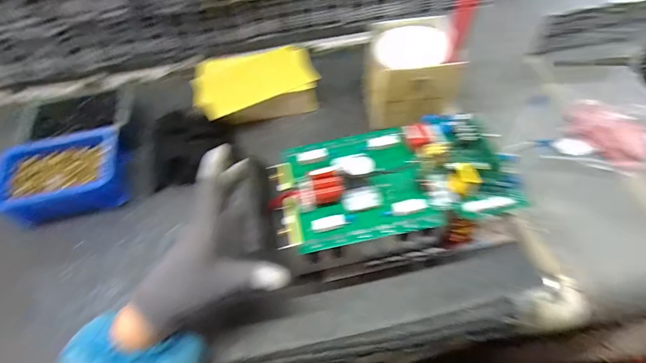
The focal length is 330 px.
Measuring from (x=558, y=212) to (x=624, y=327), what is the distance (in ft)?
0.56

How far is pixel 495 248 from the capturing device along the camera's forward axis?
15.26 inches

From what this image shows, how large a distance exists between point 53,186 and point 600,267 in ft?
2.15

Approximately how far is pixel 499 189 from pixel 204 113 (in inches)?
15.03

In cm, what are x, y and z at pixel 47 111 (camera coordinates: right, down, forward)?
(-40.3, -10.2, 47.9)

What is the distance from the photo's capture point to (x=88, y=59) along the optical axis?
61.1cm

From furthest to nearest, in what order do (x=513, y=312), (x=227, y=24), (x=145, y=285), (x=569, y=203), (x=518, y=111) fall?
(x=227, y=24)
(x=518, y=111)
(x=569, y=203)
(x=513, y=312)
(x=145, y=285)

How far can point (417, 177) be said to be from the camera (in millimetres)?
335

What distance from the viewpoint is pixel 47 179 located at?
427mm

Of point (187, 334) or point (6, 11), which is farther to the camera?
point (6, 11)

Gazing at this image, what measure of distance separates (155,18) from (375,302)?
591 mm

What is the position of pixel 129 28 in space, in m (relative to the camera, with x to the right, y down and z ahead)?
(-0.356, -0.281, 0.603)

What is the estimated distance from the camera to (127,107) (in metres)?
0.47

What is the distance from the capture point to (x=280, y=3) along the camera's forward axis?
1.996 ft

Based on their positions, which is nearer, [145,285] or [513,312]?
[145,285]

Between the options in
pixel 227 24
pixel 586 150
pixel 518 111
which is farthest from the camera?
pixel 227 24

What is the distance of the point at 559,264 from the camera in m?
0.38

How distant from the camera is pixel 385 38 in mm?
456

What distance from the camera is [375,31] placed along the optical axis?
47.2cm

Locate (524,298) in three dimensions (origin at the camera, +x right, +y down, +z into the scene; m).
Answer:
(0.215, 0.124, 0.353)

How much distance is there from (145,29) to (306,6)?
29.9cm

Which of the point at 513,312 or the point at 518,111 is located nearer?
the point at 513,312

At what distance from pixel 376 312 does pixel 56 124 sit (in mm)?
517
